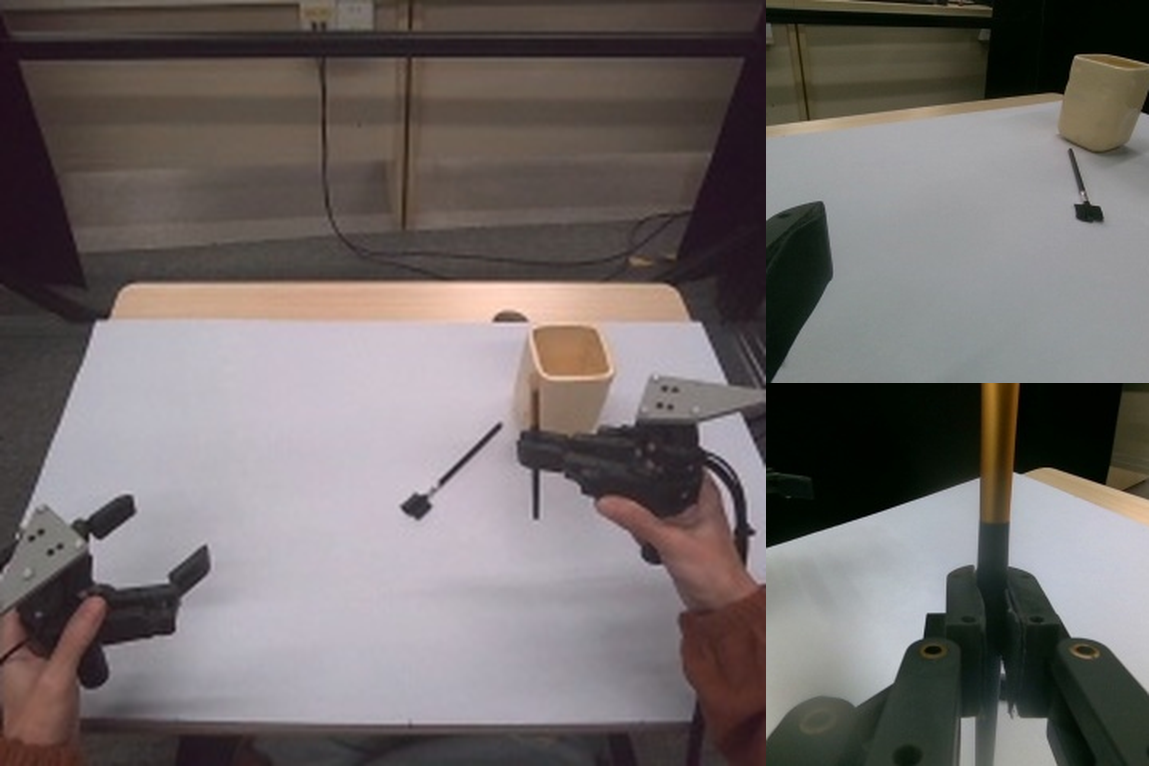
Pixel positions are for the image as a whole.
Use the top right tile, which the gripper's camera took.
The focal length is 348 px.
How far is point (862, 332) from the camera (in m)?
0.20
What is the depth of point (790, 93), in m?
1.37
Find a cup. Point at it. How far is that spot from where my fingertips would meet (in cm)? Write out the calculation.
Where the fingertips would meet: at (987, 215), depth ≈ 11.4 cm
Cup: at (1105, 99), depth ≈ 42.0 cm
Forward = object depth − fingertip depth = 42.0 − 11.4 = 30.6 cm
Right of the fingertips ≈ 16.9 cm
Down from the fingertips ≈ -12.0 cm
Total distance = √(forward² + right² + down²) = √(30.6² + 16.9² + (-12.0)²) = 37.0 cm
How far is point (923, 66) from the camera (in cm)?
166.8
